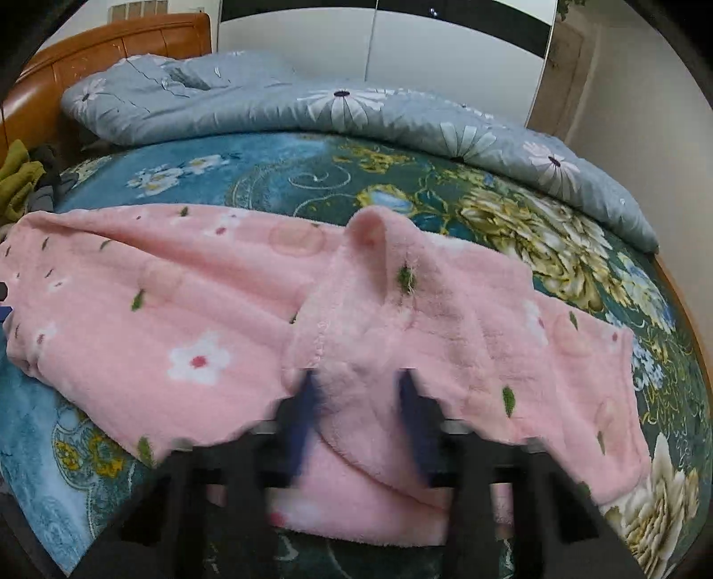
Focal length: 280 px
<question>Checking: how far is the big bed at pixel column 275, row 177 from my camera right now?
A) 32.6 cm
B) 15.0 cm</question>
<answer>A) 32.6 cm</answer>
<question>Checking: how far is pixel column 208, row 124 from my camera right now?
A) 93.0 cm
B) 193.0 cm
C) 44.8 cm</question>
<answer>C) 44.8 cm</answer>
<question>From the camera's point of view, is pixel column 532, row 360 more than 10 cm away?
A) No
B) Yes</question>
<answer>B) Yes</answer>
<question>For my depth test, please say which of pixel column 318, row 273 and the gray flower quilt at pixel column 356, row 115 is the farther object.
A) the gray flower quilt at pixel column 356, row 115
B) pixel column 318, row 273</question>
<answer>A) the gray flower quilt at pixel column 356, row 115</answer>
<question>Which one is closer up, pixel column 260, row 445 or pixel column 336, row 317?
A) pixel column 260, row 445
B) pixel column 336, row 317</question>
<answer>A) pixel column 260, row 445</answer>
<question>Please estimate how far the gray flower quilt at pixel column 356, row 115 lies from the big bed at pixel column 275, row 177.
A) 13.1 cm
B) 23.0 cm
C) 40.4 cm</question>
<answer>B) 23.0 cm</answer>
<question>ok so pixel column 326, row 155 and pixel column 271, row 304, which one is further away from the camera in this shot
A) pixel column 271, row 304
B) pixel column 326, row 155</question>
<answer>B) pixel column 326, row 155</answer>
